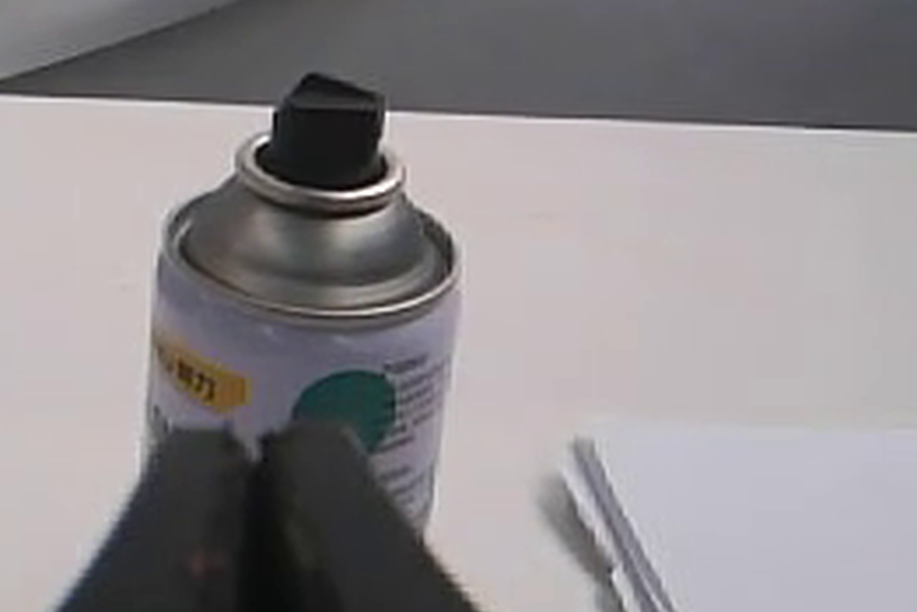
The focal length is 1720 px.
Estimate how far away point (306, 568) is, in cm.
9.5
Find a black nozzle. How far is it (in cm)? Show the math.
Pixel: (327, 141)
Opposite edges: (274, 118), (383, 154)
Span in pixels = sqrt((383 - 274)^2 + (154 - 118)^2) = 115 px
Real span: about 2.2 cm
Depth = focal length * real span / span in pixels = 1720 * 2.2 / 115 = 32.9 cm
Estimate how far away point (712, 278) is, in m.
0.610
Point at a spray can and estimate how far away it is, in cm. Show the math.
Pixel: (302, 299)
Opposite edges: (157, 271), (455, 313)
Span in pixels = sqrt((455 - 157)^2 + (313 - 271)^2) = 301 px
Real span: about 5.7 cm
Depth = focal length * real span / span in pixels = 1720 * 5.7 / 301 = 32.6 cm
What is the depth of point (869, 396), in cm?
54.3
